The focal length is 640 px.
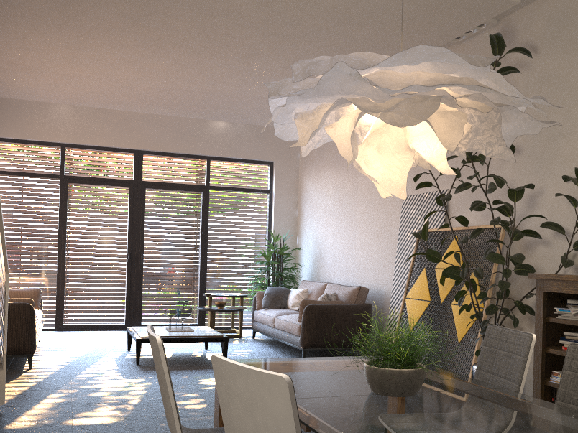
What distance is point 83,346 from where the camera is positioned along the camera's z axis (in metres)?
8.27

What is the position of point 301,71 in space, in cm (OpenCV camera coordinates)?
(4, -47, 209)

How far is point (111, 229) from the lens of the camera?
10278mm

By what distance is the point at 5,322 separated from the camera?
4838 mm

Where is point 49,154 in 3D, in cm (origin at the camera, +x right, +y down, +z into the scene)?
(-371, -96, 1004)

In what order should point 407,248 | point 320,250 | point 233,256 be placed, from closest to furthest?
1. point 407,248
2. point 320,250
3. point 233,256

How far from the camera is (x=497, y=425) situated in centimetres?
193

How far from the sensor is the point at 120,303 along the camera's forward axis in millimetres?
10249

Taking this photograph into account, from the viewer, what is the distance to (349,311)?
7703 mm

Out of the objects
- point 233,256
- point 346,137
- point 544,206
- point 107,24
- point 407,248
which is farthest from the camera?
point 233,256

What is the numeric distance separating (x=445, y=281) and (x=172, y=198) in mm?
5610

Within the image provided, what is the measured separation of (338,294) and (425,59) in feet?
20.9

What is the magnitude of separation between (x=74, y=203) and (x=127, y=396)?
5398 millimetres

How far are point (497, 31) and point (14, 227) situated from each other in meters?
7.44

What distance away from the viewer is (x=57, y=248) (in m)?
9.99

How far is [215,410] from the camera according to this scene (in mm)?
3029

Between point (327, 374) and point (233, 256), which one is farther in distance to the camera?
point (233, 256)

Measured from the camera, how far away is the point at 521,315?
5512 millimetres

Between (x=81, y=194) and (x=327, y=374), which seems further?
(x=81, y=194)

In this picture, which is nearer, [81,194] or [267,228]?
[81,194]

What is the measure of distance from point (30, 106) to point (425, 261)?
6510 millimetres

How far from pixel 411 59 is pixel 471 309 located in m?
4.26

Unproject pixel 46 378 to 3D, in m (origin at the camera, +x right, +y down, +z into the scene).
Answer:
(-2.34, 1.56, 6.10)
